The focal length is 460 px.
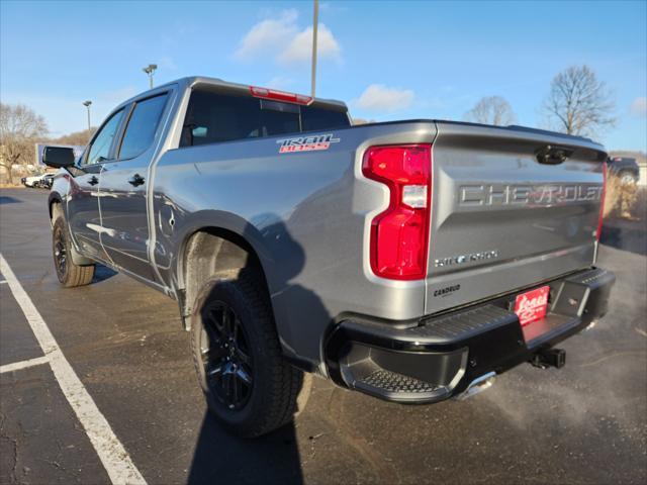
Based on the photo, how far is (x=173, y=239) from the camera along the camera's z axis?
2896mm

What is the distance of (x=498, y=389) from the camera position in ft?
10.6

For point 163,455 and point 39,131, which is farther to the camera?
point 39,131

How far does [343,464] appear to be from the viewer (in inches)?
93.6

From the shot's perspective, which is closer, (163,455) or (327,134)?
(327,134)

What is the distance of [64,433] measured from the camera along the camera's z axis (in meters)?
2.59

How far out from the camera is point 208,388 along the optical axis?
2783mm

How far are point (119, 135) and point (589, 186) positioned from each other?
3.59 m

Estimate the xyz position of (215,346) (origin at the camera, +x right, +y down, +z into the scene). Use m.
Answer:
(-0.63, 0.61, 2.71)

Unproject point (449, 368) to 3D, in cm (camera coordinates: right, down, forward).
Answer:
(48, 48, 178)

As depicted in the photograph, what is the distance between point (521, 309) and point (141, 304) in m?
4.06

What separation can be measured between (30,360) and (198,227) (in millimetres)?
2025

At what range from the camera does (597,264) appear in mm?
7164

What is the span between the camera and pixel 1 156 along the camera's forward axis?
39.3 meters

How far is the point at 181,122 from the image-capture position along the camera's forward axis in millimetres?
3170

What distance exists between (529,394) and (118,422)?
104 inches

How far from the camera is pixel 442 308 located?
190cm

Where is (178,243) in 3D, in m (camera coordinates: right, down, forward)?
(-0.89, 0.00, 2.84)

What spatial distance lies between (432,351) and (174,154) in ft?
6.90

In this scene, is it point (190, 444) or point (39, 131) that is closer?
point (190, 444)

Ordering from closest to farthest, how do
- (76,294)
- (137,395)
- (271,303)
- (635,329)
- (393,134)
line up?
(393,134) → (271,303) → (137,395) → (635,329) → (76,294)

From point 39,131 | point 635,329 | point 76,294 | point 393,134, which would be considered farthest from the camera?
point 39,131

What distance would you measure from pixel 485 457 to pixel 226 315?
62.8 inches
